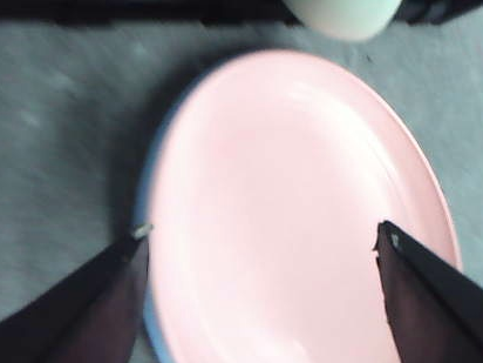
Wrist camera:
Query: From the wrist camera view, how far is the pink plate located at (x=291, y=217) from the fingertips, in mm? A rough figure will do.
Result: I estimate 171 millimeters.
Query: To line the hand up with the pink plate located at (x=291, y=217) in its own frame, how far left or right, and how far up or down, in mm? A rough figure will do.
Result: Move 14 millimeters to the right and 85 millimeters down.
